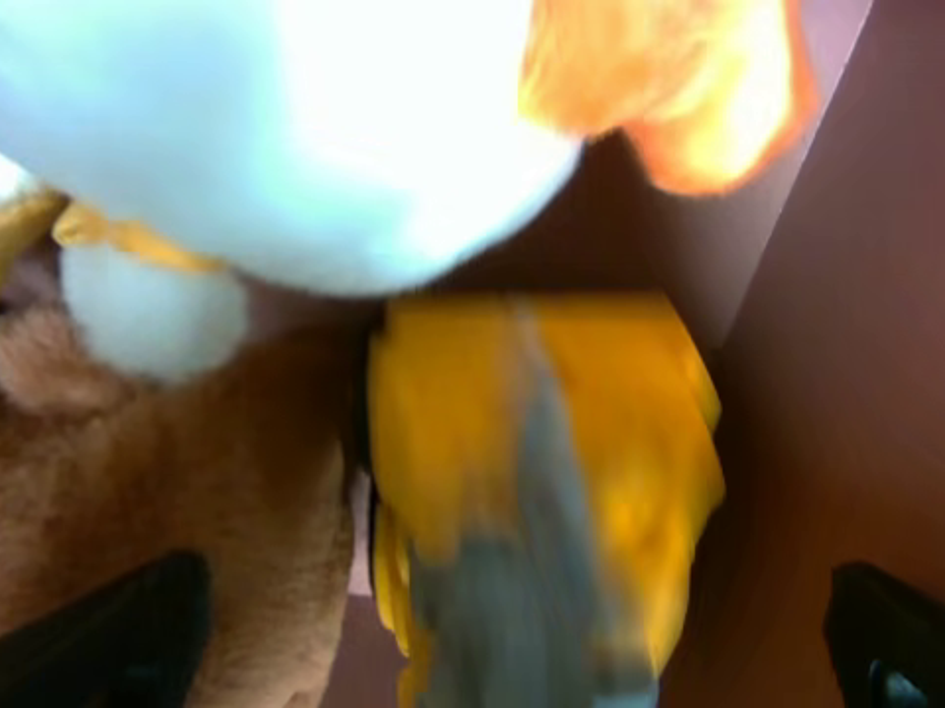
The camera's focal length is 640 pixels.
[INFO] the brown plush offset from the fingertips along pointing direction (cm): 0.8
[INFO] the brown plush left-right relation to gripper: left
